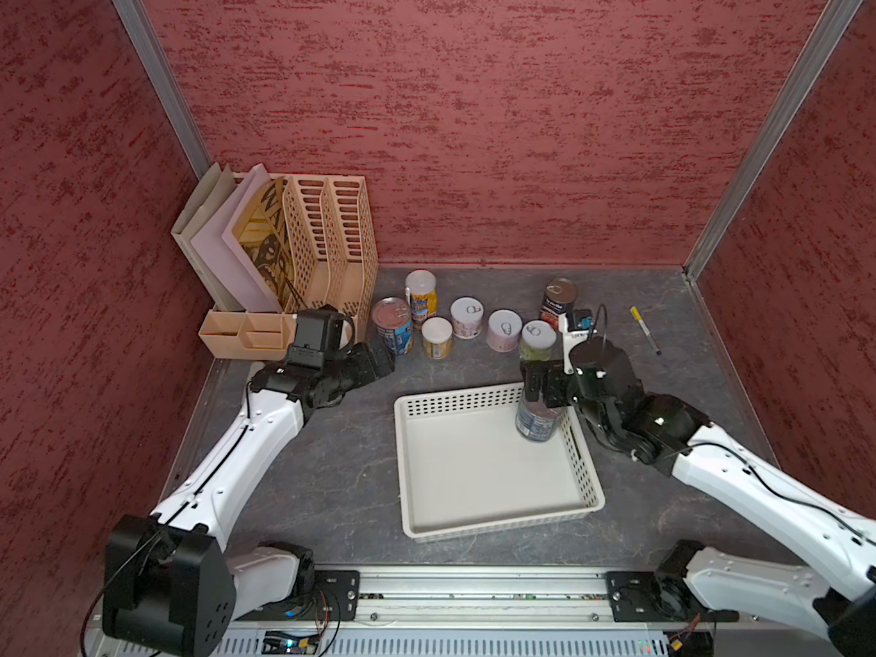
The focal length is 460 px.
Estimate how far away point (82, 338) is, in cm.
70.6
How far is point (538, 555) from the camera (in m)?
0.798
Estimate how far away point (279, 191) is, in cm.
101.3
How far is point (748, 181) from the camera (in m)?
1.037
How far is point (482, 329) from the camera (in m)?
1.074
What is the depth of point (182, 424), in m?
0.991
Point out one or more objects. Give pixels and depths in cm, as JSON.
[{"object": "white perforated plastic basket", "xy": [466, 466], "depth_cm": 90.1}, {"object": "yellow labelled tall can", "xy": [420, 284], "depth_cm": 101.3}, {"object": "aluminium front rail", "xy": [384, 597], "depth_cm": 76.8}, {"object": "small yellow can white lid", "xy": [437, 332], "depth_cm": 101.3}, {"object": "brown patterned magazine", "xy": [261, 231], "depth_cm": 98.4}]
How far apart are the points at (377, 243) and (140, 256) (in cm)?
51.3
